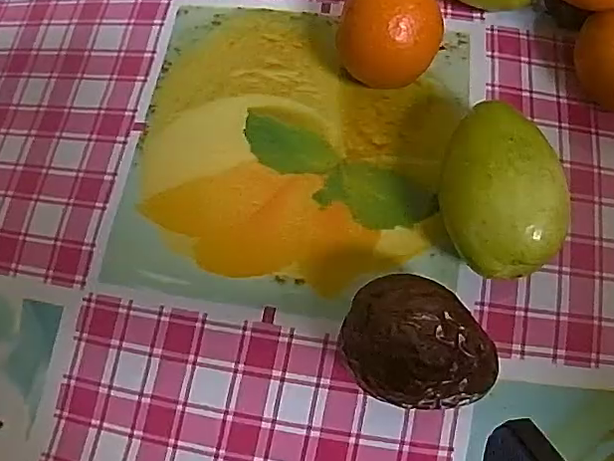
Okay, the wrinkled dark brown avocado versus the pink-checked plastic tablecloth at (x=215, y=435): which one's closer to the camera?
Answer: the wrinkled dark brown avocado
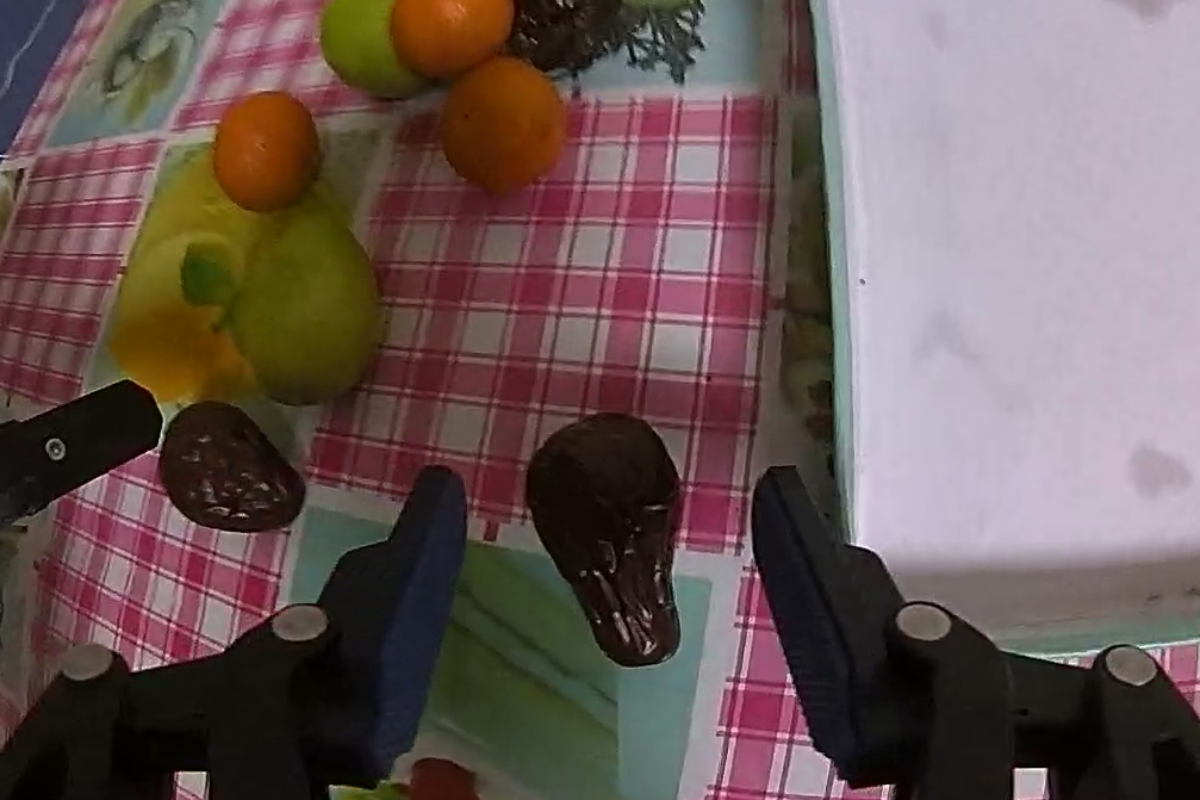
Okay, the checked tablecloth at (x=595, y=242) versus the dark brown fruit: which one's closer to the camera?
Answer: the dark brown fruit
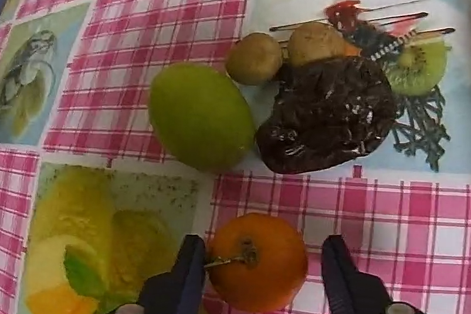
Okay, the green fruit versus the small orange: which one's closer to the camera?
Answer: the small orange
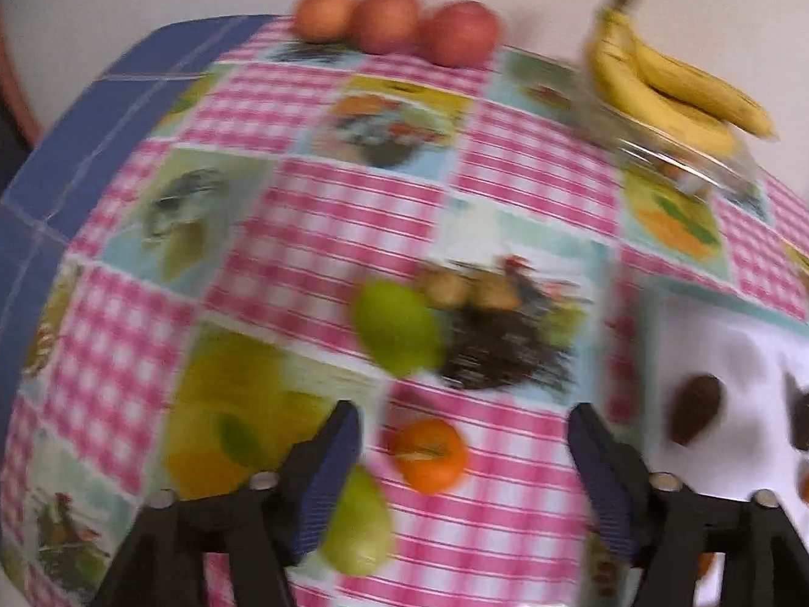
Okay, the orange versus the checked cloth: which one's closer to the camera?
Answer: the orange
